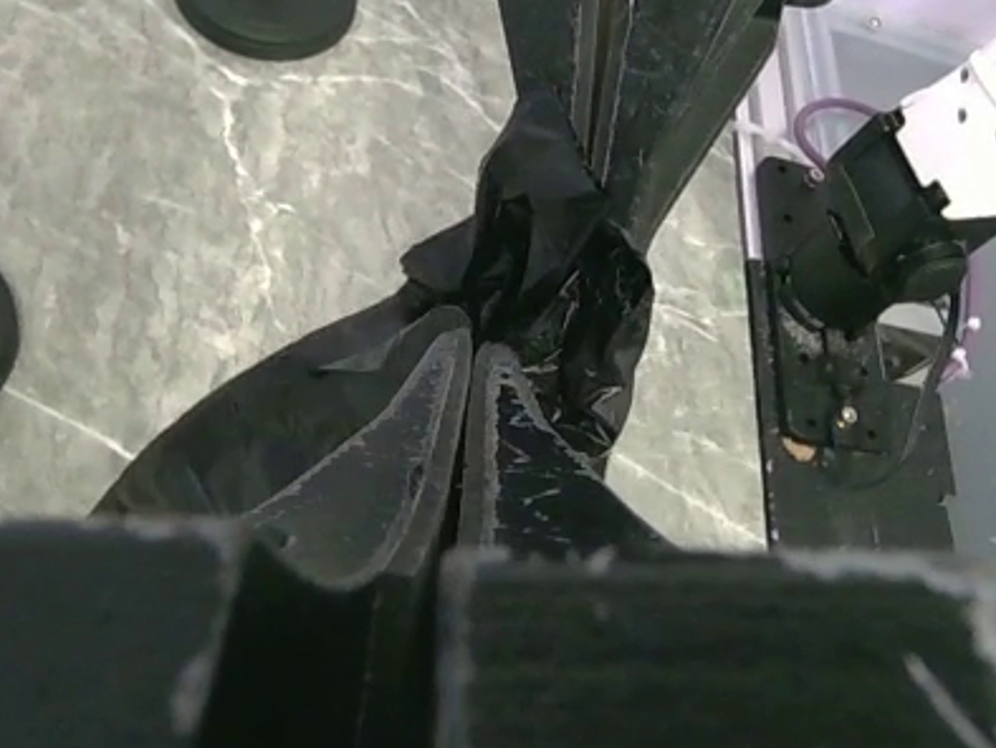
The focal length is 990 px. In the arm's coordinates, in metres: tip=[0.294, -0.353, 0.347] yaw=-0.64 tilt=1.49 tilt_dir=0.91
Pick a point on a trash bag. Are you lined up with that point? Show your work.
Trash bag: at (547, 281)
Spot straight below the gripper: (285, 715)
Error right in the picture ≈ 0.009 m
Error up in the picture ≈ 0.012 m
Picture right, in the arm's axes = (cos(yaw), sin(yaw)) = (cos(-0.64), sin(-0.64)) = (0.802, -0.597)
Picture up, in the arm's axes = (-sin(yaw), cos(yaw)) = (0.597, 0.802)
Move = error right * picture right + error up * picture up = 0.009 * (0.802, -0.597) + 0.012 * (0.597, 0.802) = (0.014, 0.004) m
New position = tip + move = (0.294, -0.353) + (0.014, 0.004) = (0.308, -0.349) m
Length of the move = sqrt(0.014^2 + 0.004^2) = 0.015 m
Lined up (within 0.02 m)? 0.015 < 0.02, so yes
